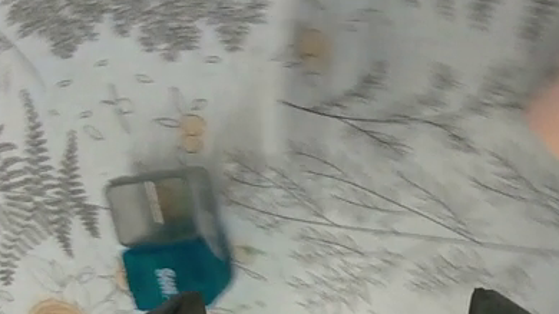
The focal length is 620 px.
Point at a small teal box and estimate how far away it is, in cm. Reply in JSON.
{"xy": [171, 235], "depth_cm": 26.0}
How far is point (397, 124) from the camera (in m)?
0.234
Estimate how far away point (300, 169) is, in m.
0.249
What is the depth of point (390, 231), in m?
0.248
